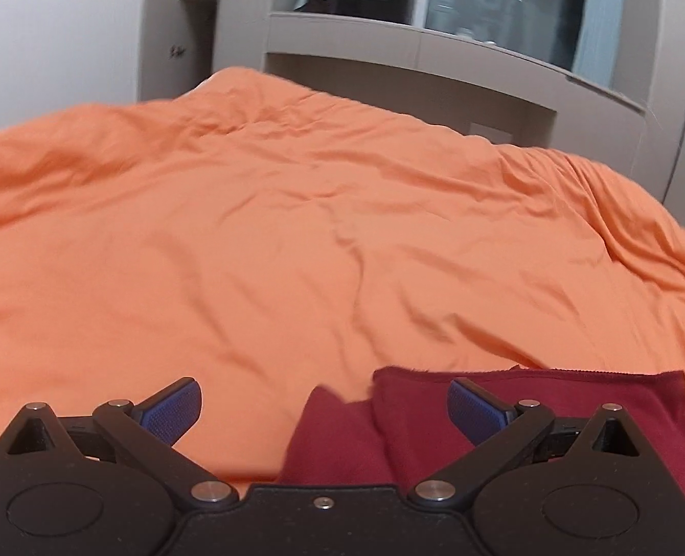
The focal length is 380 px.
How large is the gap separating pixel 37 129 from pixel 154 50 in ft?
4.75

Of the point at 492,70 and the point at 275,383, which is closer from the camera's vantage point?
the point at 275,383

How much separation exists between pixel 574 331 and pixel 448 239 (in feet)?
0.78

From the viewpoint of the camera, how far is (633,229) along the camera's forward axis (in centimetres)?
68.6

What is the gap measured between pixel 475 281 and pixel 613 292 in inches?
11.91

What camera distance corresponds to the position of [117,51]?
1.28 meters

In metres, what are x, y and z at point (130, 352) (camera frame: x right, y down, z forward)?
(-0.175, 0.061, 0.278)

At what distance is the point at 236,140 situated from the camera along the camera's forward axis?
0.82 metres

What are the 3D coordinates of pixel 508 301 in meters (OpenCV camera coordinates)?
(0.212, 0.028, 0.455)

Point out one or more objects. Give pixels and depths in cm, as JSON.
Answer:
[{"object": "orange bedcover", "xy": [268, 223], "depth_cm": 53.8}]

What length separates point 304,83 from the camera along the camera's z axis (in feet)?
5.84

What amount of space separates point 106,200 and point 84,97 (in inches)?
48.49

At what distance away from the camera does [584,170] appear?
2.513 feet

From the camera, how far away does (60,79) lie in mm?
1056

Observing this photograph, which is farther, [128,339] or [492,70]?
[492,70]

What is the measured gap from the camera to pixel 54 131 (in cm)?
46.9

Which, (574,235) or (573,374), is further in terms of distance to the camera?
(574,235)

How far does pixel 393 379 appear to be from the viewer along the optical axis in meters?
0.31
